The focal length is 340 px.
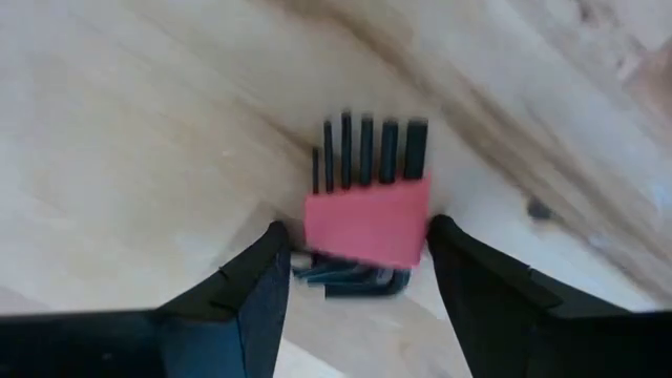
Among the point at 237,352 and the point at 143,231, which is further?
the point at 143,231

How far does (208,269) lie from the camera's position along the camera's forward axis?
0.117m

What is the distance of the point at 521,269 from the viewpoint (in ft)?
0.257

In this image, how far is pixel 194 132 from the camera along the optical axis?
0.098 m

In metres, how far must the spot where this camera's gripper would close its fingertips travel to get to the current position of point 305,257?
0.021

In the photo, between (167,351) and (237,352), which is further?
(237,352)

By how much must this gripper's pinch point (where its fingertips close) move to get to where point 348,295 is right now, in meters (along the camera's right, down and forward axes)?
(-0.006, 0.017, 0.006)

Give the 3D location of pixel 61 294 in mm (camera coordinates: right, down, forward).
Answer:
(-101, 39, 124)

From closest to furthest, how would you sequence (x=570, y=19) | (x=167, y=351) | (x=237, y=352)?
1. (x=167, y=351)
2. (x=237, y=352)
3. (x=570, y=19)

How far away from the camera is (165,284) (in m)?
0.120

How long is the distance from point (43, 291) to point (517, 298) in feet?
0.507

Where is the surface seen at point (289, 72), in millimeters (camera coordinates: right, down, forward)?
(-12, -31, 91)

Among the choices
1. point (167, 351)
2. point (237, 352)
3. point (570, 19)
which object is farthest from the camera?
point (570, 19)

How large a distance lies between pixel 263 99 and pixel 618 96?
0.313ft

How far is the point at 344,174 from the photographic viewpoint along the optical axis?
0.328 feet

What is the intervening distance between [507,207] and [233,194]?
0.084 meters

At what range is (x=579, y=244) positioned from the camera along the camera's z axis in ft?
0.351

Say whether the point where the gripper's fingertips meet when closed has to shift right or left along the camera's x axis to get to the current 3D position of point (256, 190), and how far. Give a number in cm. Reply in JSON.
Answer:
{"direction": "left", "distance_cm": 3.5}

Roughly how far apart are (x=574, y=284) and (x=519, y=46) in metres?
0.080

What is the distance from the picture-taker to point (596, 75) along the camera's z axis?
8.8 cm

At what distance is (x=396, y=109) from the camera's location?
9.4 centimetres

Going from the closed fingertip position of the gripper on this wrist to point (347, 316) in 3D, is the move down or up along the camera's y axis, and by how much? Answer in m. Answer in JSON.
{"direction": "down", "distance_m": 0.027}

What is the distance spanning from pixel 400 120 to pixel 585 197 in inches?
2.40

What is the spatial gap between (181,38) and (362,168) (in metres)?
0.060

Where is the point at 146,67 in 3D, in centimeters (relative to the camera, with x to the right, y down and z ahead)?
(-5.1, -3.3, 9.2)

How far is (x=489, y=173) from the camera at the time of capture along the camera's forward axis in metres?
0.099

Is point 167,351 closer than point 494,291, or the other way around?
point 167,351
